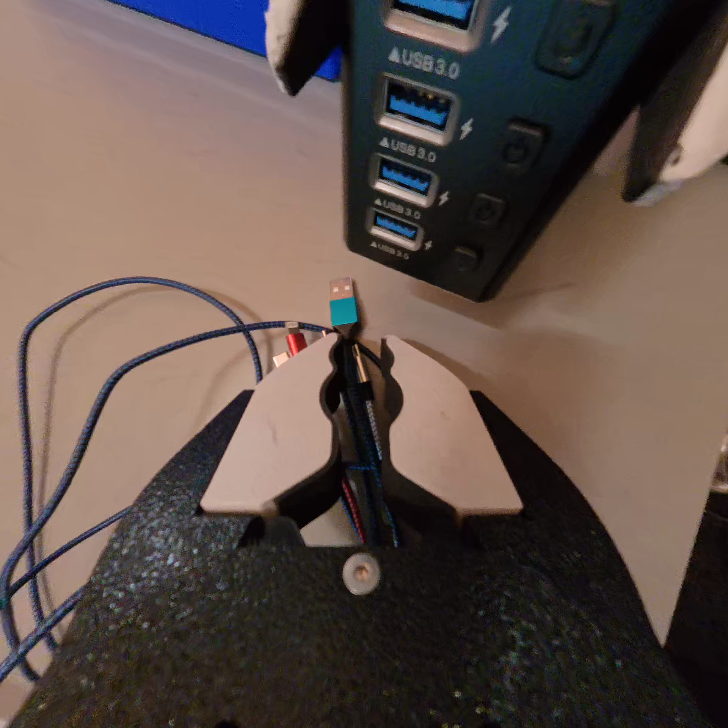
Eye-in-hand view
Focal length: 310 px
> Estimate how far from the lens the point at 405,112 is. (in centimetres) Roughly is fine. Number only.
6
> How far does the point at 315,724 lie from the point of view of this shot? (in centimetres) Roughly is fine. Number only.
4
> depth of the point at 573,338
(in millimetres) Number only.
148
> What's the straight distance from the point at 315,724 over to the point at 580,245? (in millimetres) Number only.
191
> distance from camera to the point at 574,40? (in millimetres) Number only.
42
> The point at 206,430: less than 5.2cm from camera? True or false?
false
